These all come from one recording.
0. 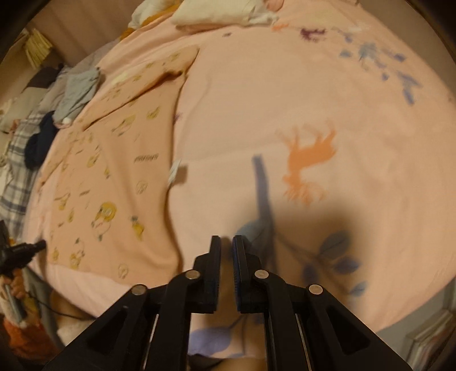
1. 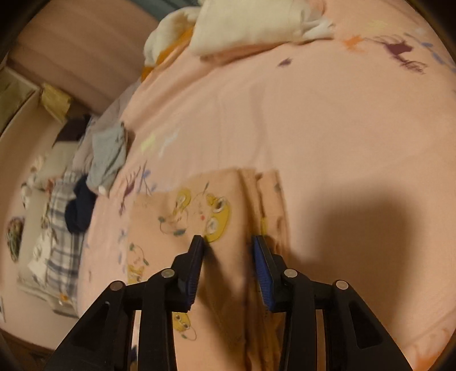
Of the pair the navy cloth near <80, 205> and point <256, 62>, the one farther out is the navy cloth near <80, 205>.
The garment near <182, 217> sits 15.7 centimeters from the camera.
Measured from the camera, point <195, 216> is 14.5 centimeters away.
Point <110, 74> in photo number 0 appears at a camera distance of 44.4 centimeters.
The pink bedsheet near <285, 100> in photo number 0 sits 18.3 centimeters from the camera.
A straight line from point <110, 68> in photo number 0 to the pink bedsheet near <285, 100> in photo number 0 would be 70.2 centimeters long.
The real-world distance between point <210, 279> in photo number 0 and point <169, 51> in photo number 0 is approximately 60.5 centimeters.
